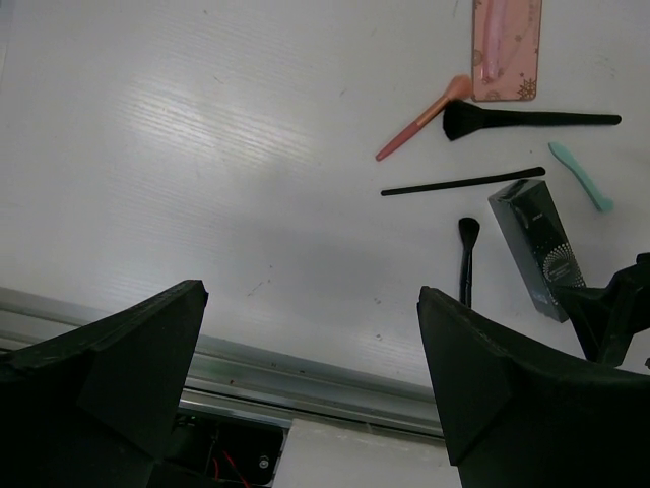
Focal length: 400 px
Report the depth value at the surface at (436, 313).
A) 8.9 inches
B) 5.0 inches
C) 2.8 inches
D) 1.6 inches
B
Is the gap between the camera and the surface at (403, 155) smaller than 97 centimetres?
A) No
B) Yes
B
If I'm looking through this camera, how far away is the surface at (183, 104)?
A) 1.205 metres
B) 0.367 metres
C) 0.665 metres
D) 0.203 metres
B
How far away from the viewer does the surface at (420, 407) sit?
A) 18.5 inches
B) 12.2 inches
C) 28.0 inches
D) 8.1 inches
A
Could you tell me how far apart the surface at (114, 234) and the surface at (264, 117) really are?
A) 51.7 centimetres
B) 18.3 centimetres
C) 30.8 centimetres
B
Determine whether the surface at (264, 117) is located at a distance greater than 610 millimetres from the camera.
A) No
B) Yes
A
